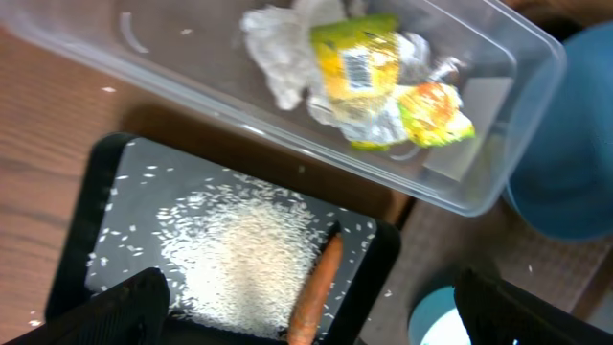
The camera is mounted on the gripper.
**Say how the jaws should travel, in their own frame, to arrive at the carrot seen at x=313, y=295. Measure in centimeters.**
right: 0.5, down: 17.3, forward: 15.3

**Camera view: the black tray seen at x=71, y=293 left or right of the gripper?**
left

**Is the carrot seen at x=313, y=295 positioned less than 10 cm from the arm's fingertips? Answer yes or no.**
No.

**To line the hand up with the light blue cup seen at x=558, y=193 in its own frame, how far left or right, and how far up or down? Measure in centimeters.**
right: 28.0, down: 10.0

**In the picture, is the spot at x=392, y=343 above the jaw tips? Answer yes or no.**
No.

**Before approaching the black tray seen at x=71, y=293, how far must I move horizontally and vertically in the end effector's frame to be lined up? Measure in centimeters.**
left: 20.7, down: 14.1

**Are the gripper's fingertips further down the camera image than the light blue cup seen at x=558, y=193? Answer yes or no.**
Yes.

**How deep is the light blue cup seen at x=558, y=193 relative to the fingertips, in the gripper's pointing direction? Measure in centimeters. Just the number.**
23.0

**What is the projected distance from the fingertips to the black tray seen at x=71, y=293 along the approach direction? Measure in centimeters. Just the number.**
12.4

